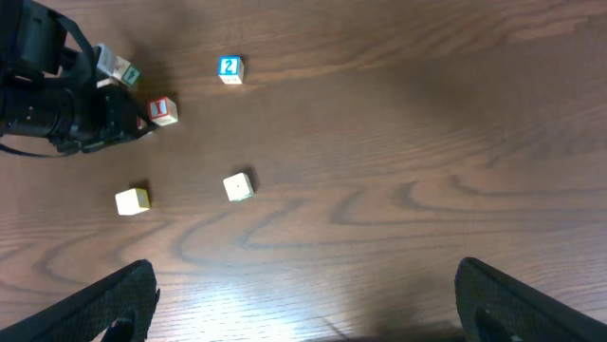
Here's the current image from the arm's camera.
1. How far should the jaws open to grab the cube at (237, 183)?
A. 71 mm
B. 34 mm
B
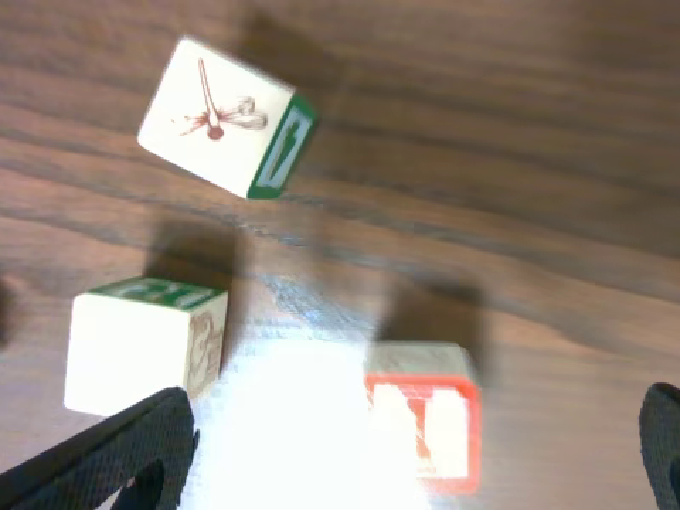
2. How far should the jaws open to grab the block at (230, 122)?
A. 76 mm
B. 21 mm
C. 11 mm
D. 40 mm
D
